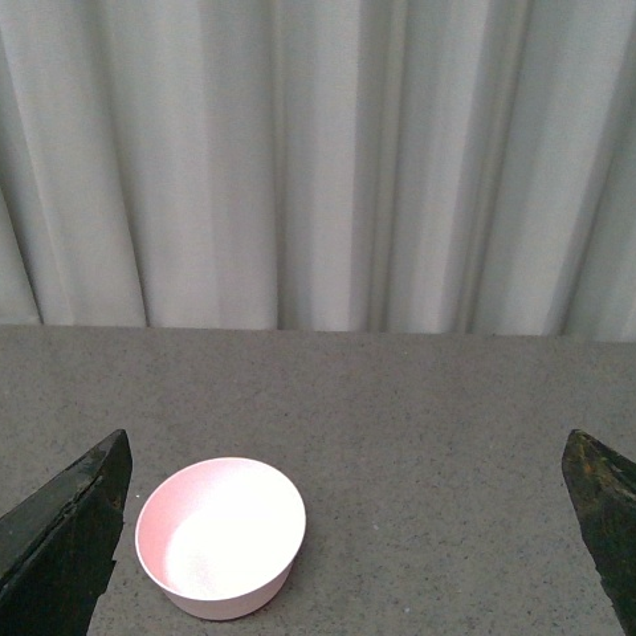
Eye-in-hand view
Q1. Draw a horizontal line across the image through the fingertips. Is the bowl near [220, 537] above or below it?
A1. Below.

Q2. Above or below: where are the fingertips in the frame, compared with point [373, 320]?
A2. Below.

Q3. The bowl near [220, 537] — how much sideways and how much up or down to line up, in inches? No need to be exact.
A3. Left 3 inches, down 11 inches.

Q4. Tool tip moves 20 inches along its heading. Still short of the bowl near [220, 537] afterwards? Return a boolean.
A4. False

